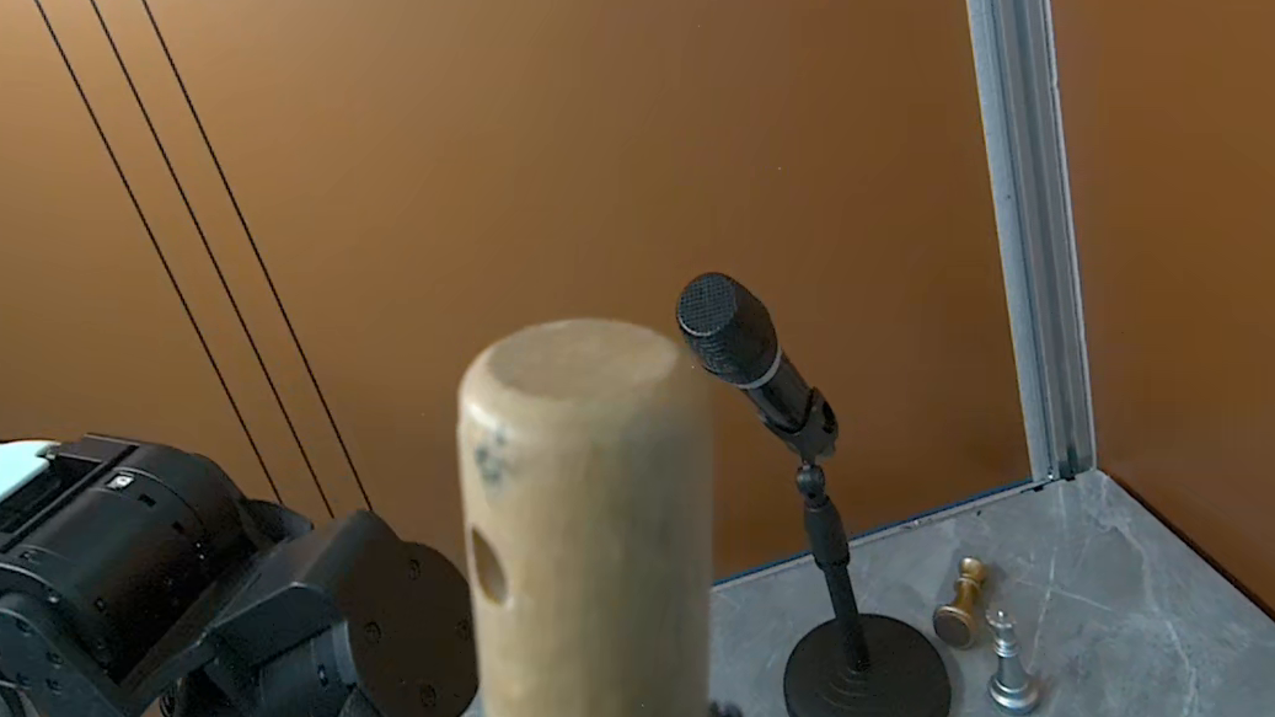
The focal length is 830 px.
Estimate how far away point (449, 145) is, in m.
0.658
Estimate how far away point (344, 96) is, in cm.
64.1
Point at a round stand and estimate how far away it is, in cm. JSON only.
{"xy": [866, 716], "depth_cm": 55.9}
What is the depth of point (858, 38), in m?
0.654
